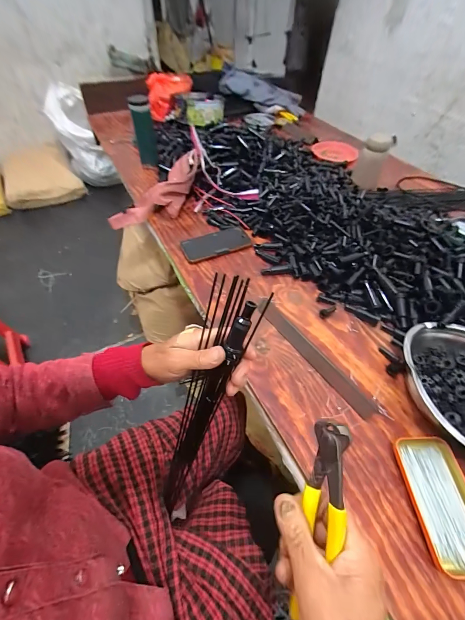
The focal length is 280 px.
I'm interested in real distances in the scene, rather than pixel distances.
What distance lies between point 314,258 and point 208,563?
586 millimetres

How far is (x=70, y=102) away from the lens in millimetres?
2123

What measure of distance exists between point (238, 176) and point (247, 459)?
818 millimetres

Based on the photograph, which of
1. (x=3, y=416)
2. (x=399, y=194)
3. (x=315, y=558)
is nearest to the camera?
(x=315, y=558)

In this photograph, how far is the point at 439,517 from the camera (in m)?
0.355

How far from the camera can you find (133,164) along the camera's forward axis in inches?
38.41

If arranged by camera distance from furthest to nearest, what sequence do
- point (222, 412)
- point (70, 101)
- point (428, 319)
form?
point (70, 101) > point (222, 412) > point (428, 319)

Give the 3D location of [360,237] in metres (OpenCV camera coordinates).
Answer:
(0.288, -0.163, 0.633)

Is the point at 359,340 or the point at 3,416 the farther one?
the point at 359,340

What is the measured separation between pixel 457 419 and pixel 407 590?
225 mm

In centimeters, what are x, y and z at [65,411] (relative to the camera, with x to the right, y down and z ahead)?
(-22.2, 13.4, 37.4)

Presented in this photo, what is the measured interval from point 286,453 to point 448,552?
209 millimetres

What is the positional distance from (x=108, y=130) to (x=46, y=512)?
1.395m

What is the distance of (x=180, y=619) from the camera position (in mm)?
375

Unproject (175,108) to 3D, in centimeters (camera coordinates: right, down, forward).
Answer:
(-23.2, -81.6, 114.0)

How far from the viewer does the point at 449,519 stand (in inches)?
13.90

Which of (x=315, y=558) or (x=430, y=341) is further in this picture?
(x=430, y=341)

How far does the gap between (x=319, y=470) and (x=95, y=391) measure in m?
0.289

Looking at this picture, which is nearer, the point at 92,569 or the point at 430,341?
the point at 92,569

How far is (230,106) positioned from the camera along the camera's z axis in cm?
127.3

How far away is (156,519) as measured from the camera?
0.455 meters

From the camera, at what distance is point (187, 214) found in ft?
2.590

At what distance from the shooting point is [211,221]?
29.65 inches
